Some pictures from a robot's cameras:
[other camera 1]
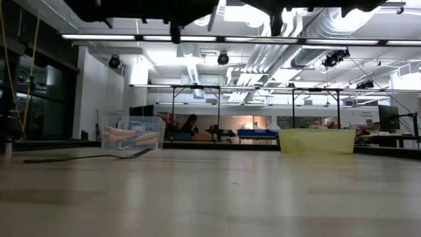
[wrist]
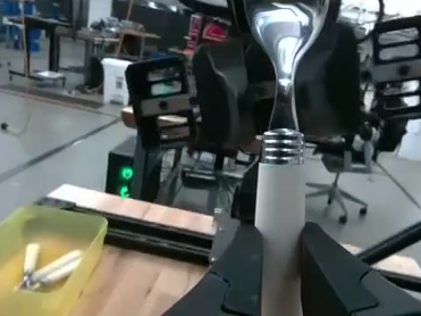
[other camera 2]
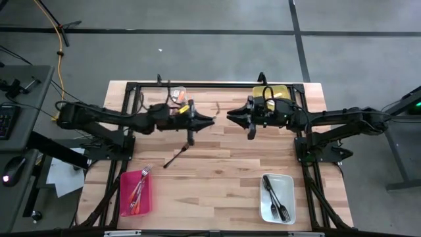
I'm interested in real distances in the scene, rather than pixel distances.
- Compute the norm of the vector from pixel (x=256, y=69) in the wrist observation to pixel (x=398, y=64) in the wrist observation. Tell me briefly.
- Best guess: 8.1cm.
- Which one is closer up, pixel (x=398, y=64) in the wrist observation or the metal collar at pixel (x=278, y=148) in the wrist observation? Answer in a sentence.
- The metal collar at pixel (x=278, y=148) in the wrist observation is closer.
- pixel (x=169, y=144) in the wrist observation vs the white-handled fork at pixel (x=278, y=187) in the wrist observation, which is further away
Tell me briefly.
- It would be pixel (x=169, y=144) in the wrist observation.
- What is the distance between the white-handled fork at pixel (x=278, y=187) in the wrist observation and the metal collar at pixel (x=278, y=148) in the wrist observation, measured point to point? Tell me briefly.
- Estimated: 1.1cm.
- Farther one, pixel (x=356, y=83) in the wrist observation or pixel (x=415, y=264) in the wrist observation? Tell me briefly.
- Pixel (x=415, y=264) in the wrist observation is farther.
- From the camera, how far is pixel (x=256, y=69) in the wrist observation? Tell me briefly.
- Around 21.6cm.
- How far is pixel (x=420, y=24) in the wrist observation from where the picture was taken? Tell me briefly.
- Estimated at 19.4cm.
